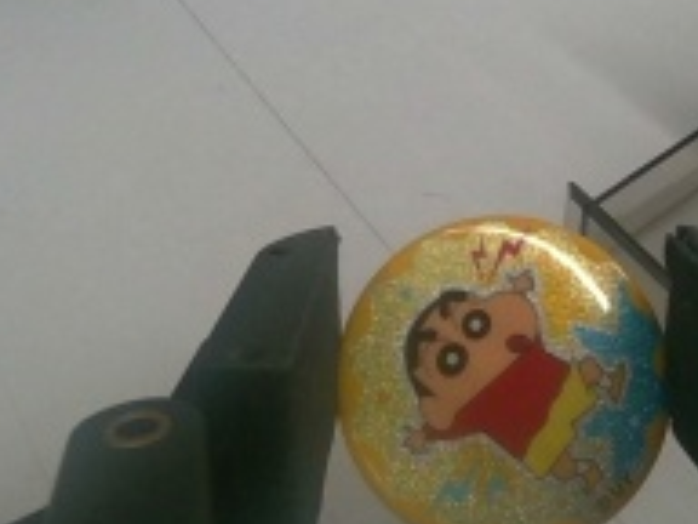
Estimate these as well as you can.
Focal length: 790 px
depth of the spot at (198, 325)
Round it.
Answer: Approximately 19 centimetres.
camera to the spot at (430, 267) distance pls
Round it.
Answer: It's about 9 centimetres away.
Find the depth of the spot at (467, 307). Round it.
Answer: Looks like 9 centimetres.
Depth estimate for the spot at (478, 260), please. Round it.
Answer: About 9 centimetres.
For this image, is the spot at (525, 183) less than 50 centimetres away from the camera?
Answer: yes
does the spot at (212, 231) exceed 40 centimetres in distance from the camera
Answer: no
